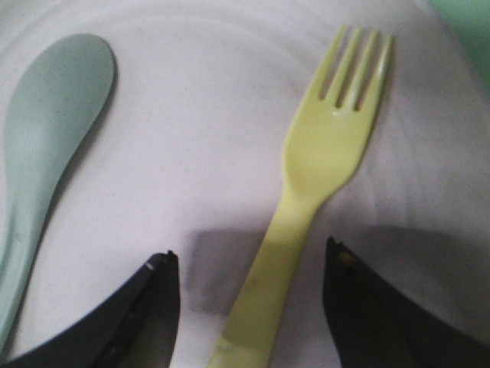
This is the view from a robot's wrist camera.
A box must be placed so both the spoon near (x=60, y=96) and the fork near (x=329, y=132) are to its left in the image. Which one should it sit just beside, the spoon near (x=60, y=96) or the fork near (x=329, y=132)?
The fork
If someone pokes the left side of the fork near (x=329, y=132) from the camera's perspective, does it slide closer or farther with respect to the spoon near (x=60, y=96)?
Farther
